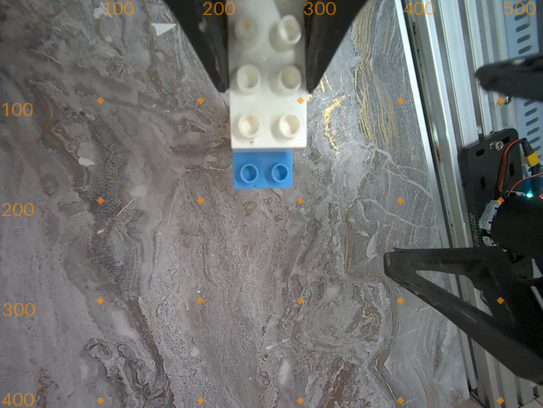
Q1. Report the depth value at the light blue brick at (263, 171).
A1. Roughly 11.1 cm from the viewpoint.

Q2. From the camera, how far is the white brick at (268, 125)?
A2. Estimated at 9.4 cm.

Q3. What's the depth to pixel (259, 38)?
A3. I'd estimate 8.6 cm.

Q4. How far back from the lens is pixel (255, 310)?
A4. Roughly 26.1 cm.

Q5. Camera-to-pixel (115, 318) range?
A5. Around 23.3 cm.

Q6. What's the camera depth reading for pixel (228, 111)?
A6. Depth: 22.0 cm.

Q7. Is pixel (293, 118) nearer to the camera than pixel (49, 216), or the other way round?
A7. pixel (293, 118)

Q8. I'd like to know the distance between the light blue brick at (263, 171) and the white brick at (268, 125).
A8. Around 2.3 cm, point to point.

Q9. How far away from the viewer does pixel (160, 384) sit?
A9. 25.5 cm or so.

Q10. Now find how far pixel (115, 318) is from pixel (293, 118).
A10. About 26.6 cm apart.

